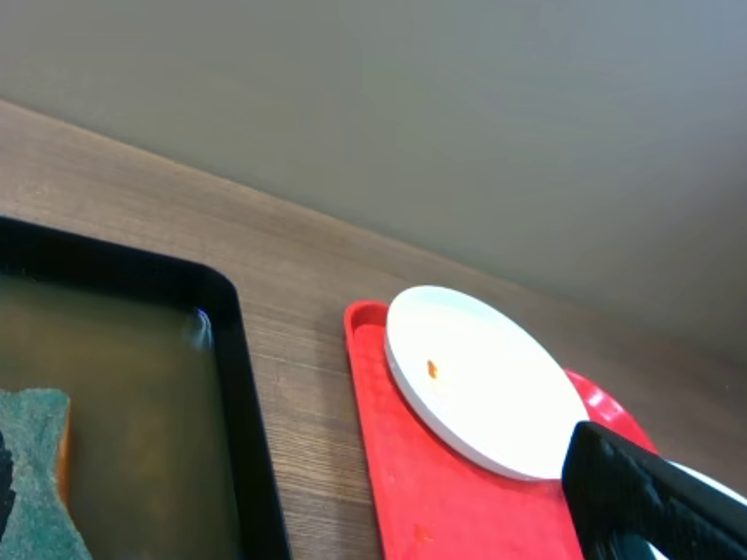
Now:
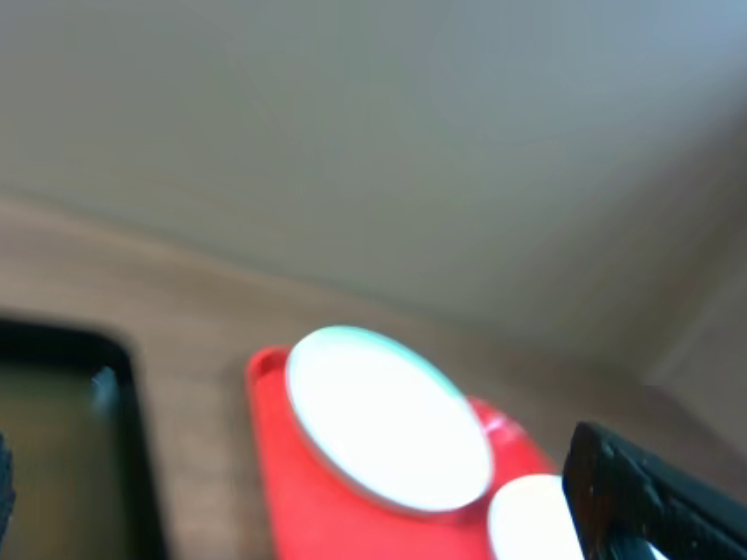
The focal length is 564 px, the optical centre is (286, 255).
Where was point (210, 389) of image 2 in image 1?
[305, 336]
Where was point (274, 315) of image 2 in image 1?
[367, 268]
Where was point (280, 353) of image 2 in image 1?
[379, 306]
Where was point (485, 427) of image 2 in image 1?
[584, 402]
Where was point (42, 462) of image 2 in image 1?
[148, 390]
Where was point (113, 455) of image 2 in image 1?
[214, 390]
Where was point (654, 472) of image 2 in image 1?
on the gripper
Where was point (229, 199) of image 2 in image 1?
[326, 148]
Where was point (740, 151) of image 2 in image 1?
out of view
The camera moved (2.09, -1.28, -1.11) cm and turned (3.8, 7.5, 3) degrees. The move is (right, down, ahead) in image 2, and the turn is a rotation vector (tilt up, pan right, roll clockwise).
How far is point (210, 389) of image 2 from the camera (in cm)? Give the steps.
Match in image 1: (305, 336)
Lens distortion: small
Corrected for the turn = (305, 336) rotated by (-3.8, -7.5, -3) degrees = (236, 376)
Parallax in x = 236 − 210 = 26 px
Pixels from centre = 236 − 286 = -50 px
Depth = (focal length × move right − pixels from centre × move ahead) / parallax = (564 × 2.09 − (-50) × (-1.11)) / 26 = (1178.76 − 55.5) / 26 = 1123.26 / 26 = 43.2 cm
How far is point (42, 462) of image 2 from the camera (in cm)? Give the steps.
Match in image 1: (148, 390)
Lens distortion: small
Corrected for the turn = (148, 390) rotated by (-3.8, -7.5, -3) degrees = (72, 446)
Parallax in x = 72 − 42 = 30 px
Pixels from centre = 72 − 286 = -214 px
Depth = (focal length × move right − pixels from centre × move ahead) / parallax = (564 × 2.09 − (-214) × (-1.11)) / 30 = (1178.76 − 237.54) / 30 = 941.22 / 30 = 31.4 cm
